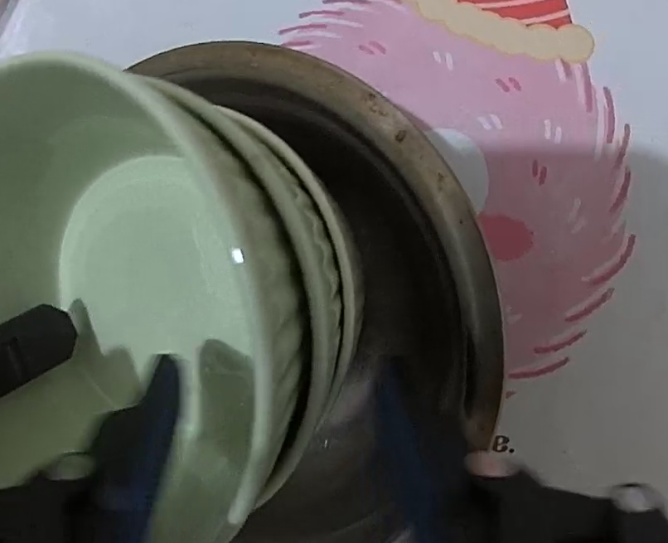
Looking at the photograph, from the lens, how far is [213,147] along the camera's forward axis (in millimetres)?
78

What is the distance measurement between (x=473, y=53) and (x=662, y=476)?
17.1 cm

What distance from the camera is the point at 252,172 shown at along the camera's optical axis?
0.285ft

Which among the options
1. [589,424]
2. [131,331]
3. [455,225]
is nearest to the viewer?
[455,225]

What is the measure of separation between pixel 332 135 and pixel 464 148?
0.055 metres

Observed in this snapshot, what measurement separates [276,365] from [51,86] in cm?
7.6

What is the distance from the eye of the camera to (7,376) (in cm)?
11.8

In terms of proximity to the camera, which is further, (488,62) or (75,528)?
(488,62)

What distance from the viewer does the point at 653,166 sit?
0.484 ft

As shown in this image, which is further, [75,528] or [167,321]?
[167,321]

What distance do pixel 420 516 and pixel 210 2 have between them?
0.695 ft

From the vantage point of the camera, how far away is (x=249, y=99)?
146 mm

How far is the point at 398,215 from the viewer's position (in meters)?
0.140

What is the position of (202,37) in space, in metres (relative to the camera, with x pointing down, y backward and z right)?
(-0.103, -0.202, -0.056)

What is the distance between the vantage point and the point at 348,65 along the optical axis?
7.14 inches

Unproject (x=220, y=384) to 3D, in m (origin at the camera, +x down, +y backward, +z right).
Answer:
(0.030, -0.132, -0.030)

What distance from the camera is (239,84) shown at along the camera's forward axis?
0.140 meters

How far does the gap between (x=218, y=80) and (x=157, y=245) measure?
53mm

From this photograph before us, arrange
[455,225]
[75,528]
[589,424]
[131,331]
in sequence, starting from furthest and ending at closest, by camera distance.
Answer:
[589,424] → [131,331] → [455,225] → [75,528]

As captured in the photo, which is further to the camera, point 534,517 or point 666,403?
point 666,403

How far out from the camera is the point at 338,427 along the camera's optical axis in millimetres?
185

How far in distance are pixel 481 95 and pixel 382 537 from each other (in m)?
0.147

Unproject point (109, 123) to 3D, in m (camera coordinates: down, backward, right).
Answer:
(-0.037, -0.113, -0.055)
